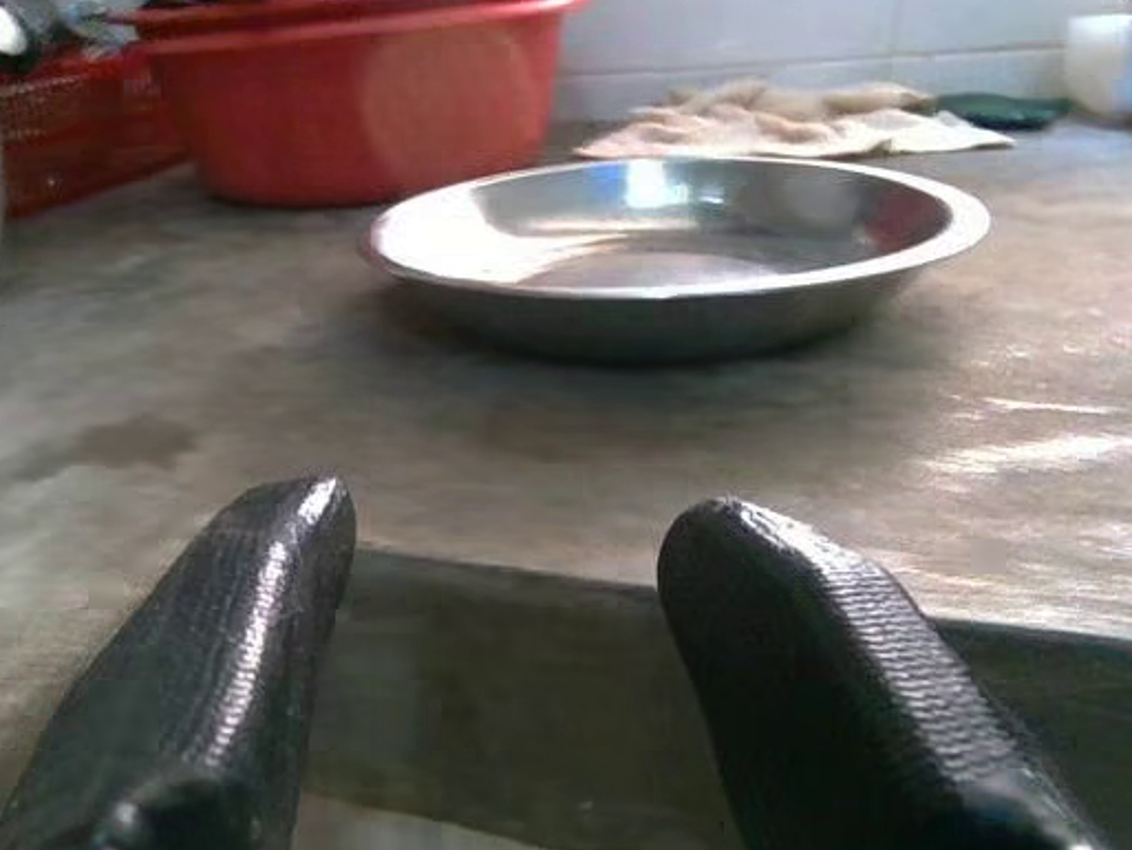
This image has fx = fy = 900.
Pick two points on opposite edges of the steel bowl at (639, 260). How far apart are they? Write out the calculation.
True size ≈ 15.3 cm
Opposite edges: (378, 265), (954, 255)
Size in pixels = √((954 - 378)² + (265 - 255)²) = 576 px
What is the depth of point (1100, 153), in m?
0.45
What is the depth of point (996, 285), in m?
0.29
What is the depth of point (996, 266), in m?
0.30
